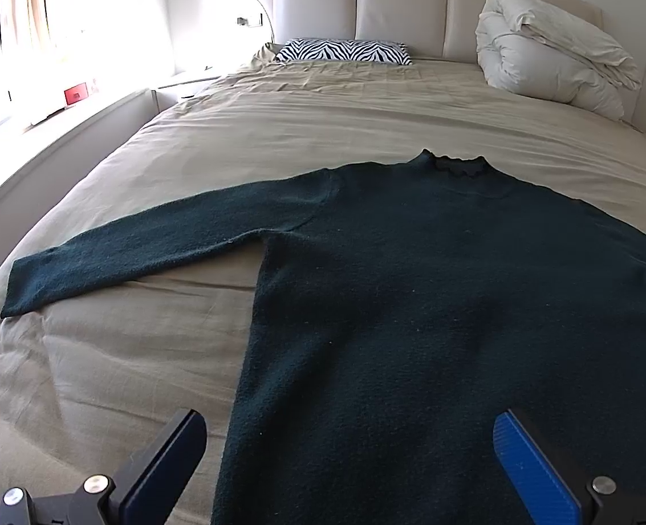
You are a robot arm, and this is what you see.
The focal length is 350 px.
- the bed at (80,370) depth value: 9.0 inches
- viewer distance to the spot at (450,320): 10.2 inches
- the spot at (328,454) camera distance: 7.3 inches
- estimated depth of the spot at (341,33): 58.9 inches
